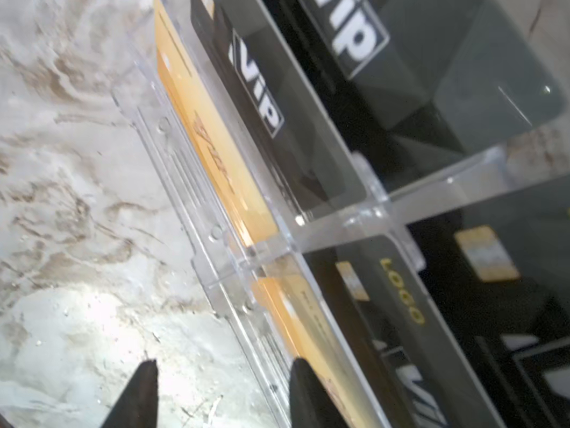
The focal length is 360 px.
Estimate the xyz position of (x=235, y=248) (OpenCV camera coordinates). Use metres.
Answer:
(-0.026, 0.015, 0.183)

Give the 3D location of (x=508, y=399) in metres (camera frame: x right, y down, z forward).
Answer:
(0.050, 0.039, 0.097)

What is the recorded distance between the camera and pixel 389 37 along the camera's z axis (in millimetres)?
78

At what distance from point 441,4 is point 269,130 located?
0.174ft

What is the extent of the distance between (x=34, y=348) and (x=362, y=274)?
206 mm

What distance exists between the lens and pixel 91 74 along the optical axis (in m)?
0.188

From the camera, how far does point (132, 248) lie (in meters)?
0.191

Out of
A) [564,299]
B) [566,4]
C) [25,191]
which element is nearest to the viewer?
[564,299]

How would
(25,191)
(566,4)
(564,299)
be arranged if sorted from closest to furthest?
1. (564,299)
2. (566,4)
3. (25,191)

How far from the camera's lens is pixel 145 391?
81 mm

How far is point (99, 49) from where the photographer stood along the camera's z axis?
0.612 ft

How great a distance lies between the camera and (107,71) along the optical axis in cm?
18.7

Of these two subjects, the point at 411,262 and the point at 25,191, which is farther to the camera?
the point at 25,191

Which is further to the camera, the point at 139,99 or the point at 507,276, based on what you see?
the point at 139,99

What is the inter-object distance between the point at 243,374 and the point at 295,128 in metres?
0.134

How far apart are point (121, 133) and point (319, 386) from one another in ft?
0.525

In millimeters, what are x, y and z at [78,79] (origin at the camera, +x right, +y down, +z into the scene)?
(-121, -73, 189)

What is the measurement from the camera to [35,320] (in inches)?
7.93

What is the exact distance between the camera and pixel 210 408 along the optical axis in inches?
7.49

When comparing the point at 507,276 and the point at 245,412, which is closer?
the point at 507,276

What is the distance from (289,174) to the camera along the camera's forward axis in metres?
0.109

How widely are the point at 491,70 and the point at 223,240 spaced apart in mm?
139

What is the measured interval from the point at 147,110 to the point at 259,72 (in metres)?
0.112
